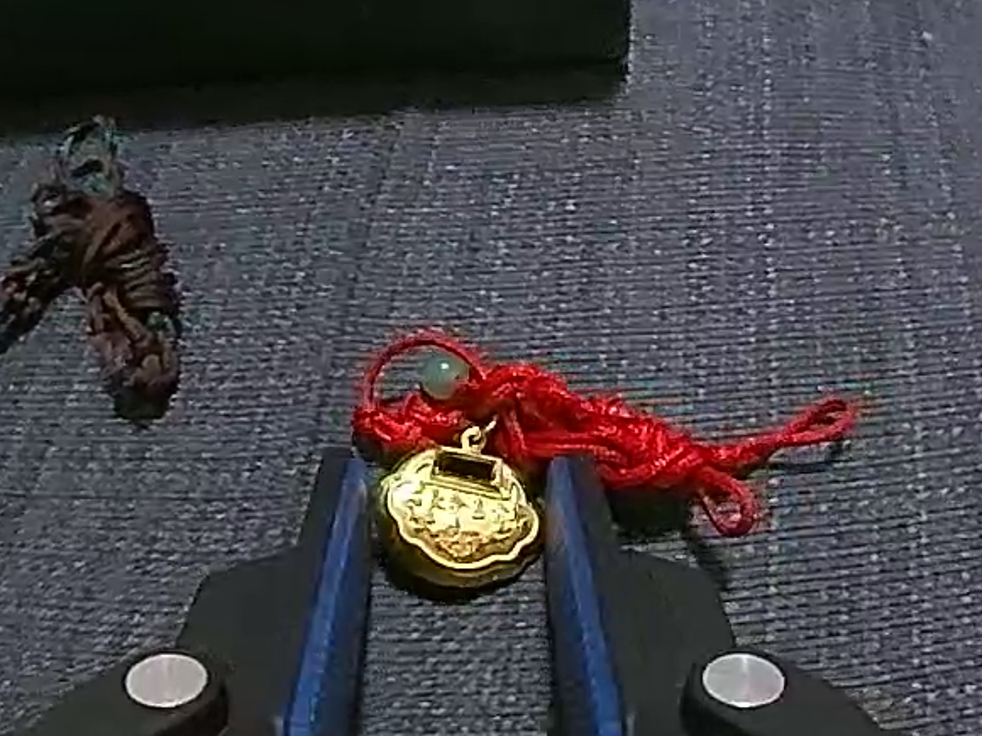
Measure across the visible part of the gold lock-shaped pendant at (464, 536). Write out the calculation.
True size: about 1.9 cm
Endpoints: (420, 452), (490, 584)
Apparent size = sqrt((490 - 420)^2 + (584 - 452)^2) = 149 px
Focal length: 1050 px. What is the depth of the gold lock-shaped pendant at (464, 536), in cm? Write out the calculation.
Distance from the camera = focal length * true size / apparent size = 1050 * 1.9 / 149 = 13.4 cm
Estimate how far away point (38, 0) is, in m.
0.168
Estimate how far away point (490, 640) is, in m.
0.119
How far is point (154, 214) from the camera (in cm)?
16.9
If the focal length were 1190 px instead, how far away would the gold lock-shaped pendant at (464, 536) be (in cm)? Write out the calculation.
Distance from the camera = focal length * true size / apparent size = 1190 * 1.9 / 149 = 15.2 cm
